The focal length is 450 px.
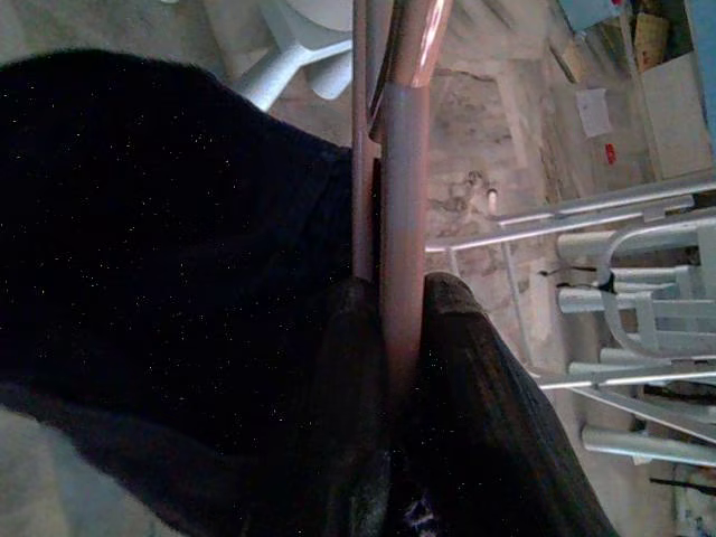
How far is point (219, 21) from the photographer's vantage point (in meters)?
0.87

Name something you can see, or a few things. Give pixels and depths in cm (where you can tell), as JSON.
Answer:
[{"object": "dark cloth", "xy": [169, 225]}, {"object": "pink rod", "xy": [399, 225], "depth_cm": 6.7}]

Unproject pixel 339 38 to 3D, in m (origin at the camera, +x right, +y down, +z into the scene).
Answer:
(-0.026, -0.336, 0.681)

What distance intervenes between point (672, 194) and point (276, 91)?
61.3cm

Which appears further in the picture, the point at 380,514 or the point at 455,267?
the point at 455,267

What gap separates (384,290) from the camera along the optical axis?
7.0cm

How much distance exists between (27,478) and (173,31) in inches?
29.39

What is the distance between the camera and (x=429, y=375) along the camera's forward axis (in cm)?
6.8

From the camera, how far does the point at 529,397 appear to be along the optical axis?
0.198 ft

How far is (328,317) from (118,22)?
90.4 centimetres

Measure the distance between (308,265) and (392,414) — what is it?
5.7 cm

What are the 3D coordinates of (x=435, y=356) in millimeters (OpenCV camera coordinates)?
(12, 14, 67)

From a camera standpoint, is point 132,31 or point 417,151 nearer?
point 417,151

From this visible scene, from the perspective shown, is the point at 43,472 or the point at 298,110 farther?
the point at 298,110

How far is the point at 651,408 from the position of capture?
0.76 m

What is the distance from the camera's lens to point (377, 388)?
2.34 inches

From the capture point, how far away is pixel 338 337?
0.214ft

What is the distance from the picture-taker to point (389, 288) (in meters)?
0.07
